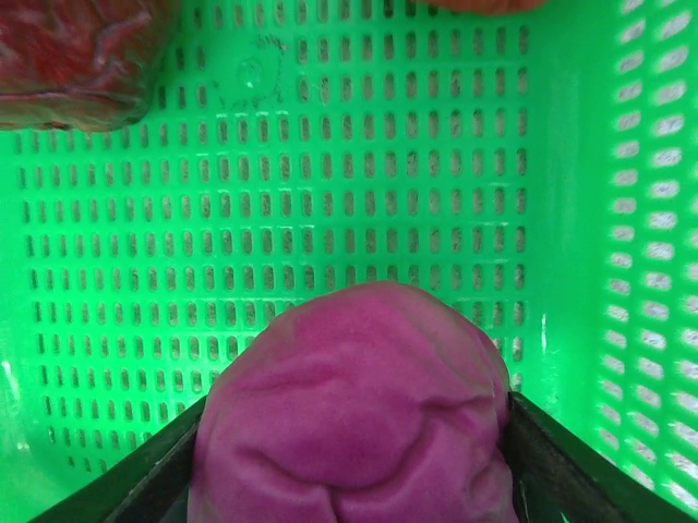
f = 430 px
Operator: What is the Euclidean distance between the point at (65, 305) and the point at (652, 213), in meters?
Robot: 0.179
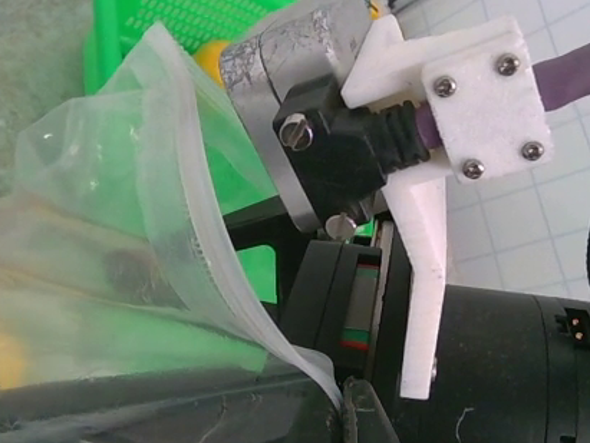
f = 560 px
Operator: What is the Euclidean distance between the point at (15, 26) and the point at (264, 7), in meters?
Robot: 0.201
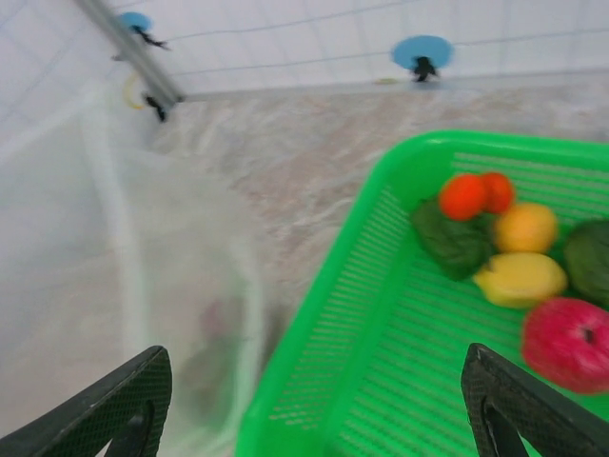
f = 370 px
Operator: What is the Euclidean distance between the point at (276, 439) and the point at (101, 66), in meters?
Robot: 0.750
